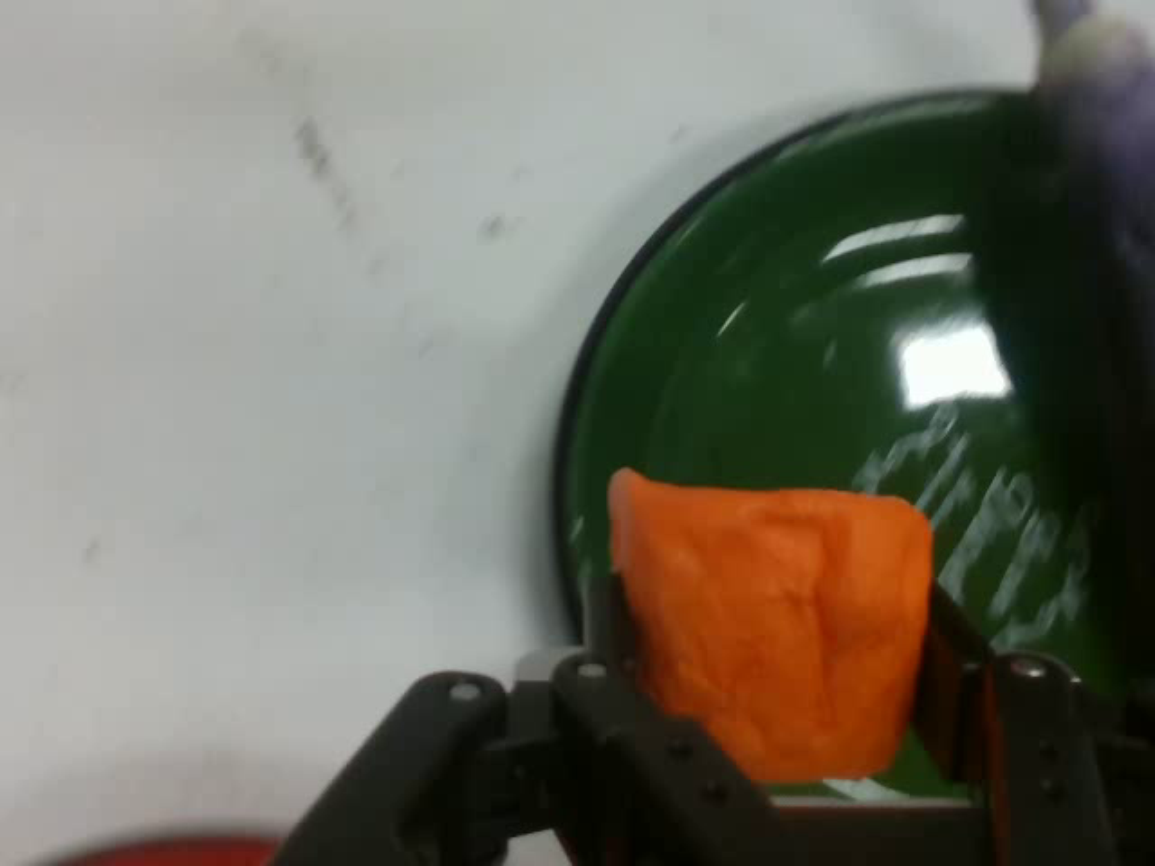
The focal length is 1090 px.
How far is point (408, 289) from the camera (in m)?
0.322
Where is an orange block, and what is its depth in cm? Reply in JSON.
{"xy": [776, 623], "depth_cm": 15.5}
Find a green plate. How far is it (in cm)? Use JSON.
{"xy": [758, 345], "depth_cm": 30.4}
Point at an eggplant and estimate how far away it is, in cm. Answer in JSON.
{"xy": [1125, 154], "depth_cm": 26.0}
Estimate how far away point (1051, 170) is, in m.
0.289
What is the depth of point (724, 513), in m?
0.160
